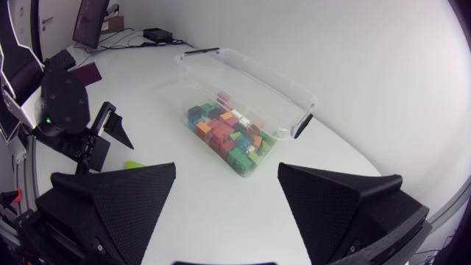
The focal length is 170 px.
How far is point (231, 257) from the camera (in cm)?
21.9
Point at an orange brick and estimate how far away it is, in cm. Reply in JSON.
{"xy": [203, 129], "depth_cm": 37.7}
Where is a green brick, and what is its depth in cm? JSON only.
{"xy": [236, 152], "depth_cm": 32.6}
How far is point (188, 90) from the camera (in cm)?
34.7
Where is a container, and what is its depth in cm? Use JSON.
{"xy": [247, 107], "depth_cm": 23.6}
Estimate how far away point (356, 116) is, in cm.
49.7
